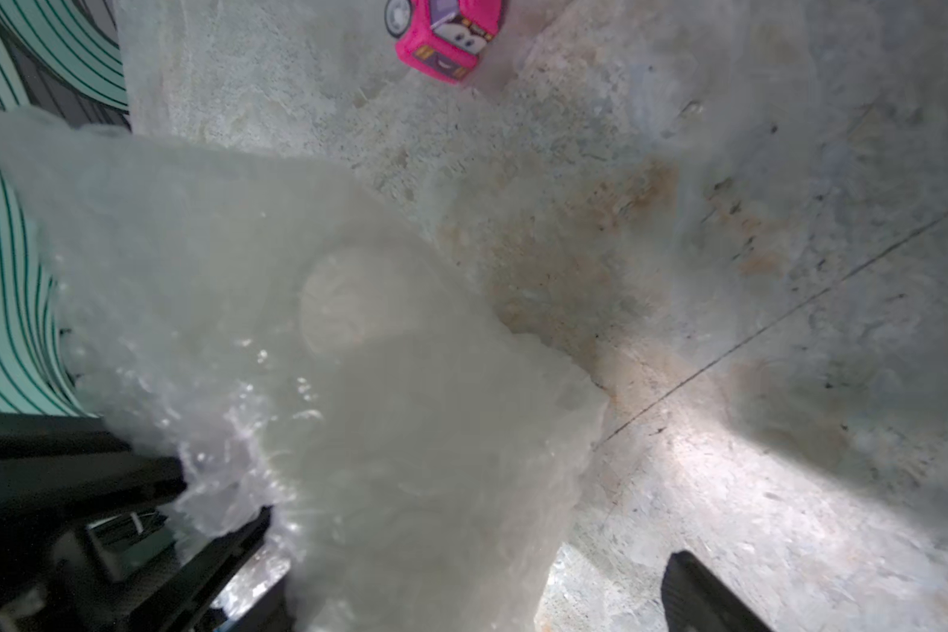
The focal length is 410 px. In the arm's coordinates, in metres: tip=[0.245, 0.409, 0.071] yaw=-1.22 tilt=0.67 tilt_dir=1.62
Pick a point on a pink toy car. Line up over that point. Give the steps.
Pink toy car: at (445, 31)
Going straight down, the gripper lands at: (598, 458)
Gap right in the image: about -0.049 m
Gap up in the image: about 0.126 m
Image right, in the arm's axes = (cos(yaw), sin(yaw)) = (cos(-1.22), sin(-1.22)) = (0.344, -0.939)
Image up, in the arm's axes = (-sin(yaw), cos(yaw)) = (0.939, 0.344)
Move = gap right * image right + gap up * image up = -0.049 * (0.344, -0.939) + 0.126 * (0.939, 0.344) = (0.101, 0.089) m
Target = tip + move = (0.245, 0.409) + (0.101, 0.089) = (0.346, 0.498) m
Distance to move = sqrt(0.101^2 + 0.089^2) = 0.135 m
Already lined up (within 0.02 m)? 0.135 >= 0.02, so no
